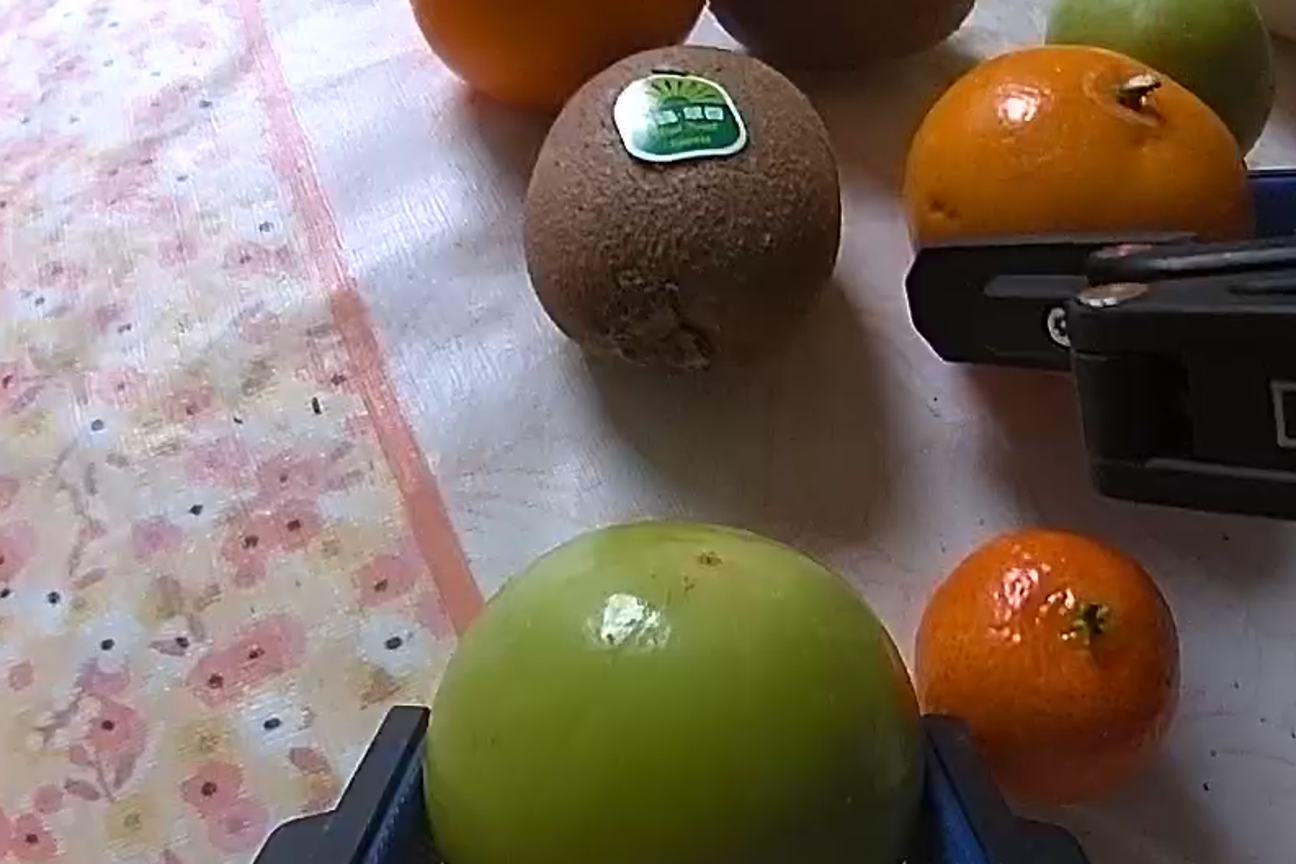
To end up at the green apple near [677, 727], does the kiwi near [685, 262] have to move farther from the camera or closer to it?
Answer:
Closer.
In the picture, does the path from the kiwi to the sticker go down or up?
Answer:
Up.
With respect to the sticker near [667, 115], what is the relative position of the green apple near [677, 727] along the camera's left/right, up/down and forward/back axes? Answer in cm.
Answer:
0.1cm to the right / 7.4cm down / 5.4cm back.
Is the kiwi narrow enough to fit in the gripper, which opens to 7cm? Return a boolean.
Answer:
True
